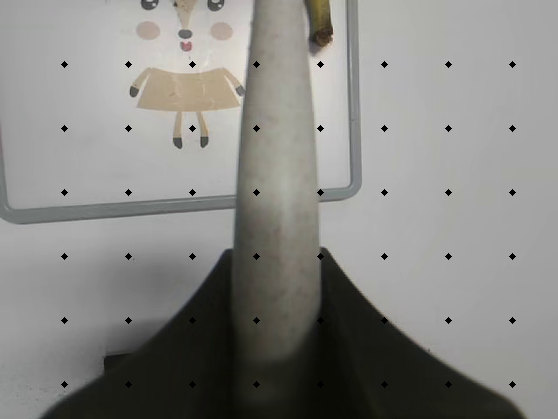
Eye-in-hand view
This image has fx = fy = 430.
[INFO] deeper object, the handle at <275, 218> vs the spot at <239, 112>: spot at <239, 112>
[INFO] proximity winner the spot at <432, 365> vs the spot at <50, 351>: spot at <432, 365>
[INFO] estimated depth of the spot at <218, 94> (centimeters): 26.5
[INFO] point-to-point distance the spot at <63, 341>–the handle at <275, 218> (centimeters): 25.1
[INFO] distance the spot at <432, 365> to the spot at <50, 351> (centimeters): 27.0
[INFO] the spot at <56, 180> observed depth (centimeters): 25.4
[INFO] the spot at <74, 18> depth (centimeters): 24.9
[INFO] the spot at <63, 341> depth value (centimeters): 26.8
